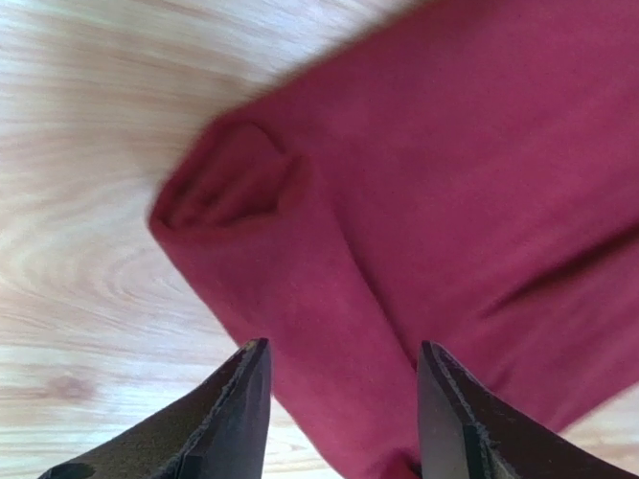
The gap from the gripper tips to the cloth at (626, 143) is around 13.9 cm.
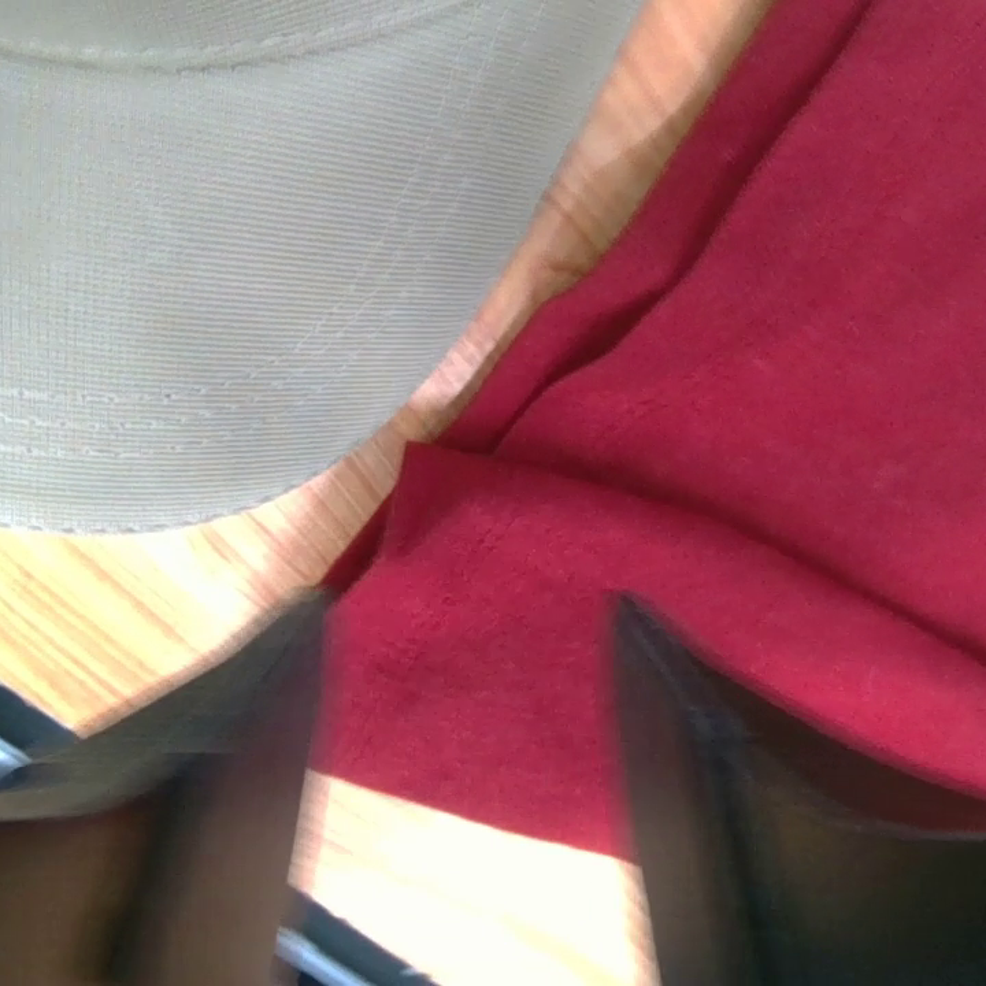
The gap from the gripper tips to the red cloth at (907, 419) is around 11.1 cm.
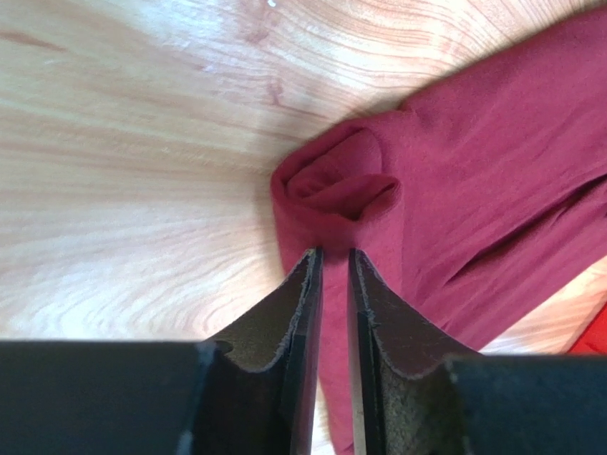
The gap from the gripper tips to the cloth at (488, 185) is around 11.6 cm.
